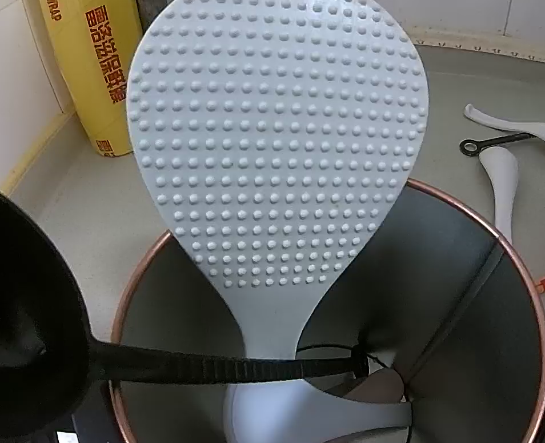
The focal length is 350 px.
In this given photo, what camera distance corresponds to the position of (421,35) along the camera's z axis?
0.433 meters

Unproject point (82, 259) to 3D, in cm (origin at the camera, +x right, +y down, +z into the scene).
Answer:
(-19.7, 4.0, 33.5)

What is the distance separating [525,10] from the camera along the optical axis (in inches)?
13.98

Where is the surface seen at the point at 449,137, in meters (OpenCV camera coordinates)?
(0.231, -0.110, 0.424)

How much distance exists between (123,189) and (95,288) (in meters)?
0.131

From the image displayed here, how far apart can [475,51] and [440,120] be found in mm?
130

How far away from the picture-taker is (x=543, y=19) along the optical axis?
354mm

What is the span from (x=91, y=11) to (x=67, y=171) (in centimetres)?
22.5

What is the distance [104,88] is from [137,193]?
126 millimetres

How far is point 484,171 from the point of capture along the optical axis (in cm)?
37.5

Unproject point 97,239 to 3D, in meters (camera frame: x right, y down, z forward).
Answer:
(-0.186, 0.021, 0.352)

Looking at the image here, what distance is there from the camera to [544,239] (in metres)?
0.297

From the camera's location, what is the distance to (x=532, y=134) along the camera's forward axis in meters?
0.371

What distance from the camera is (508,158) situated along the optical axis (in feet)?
1.151

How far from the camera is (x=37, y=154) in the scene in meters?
0.456

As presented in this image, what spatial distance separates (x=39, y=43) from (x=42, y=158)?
6.78 inches

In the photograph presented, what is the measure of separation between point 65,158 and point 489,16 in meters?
0.642

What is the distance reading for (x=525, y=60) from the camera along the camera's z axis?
411 millimetres
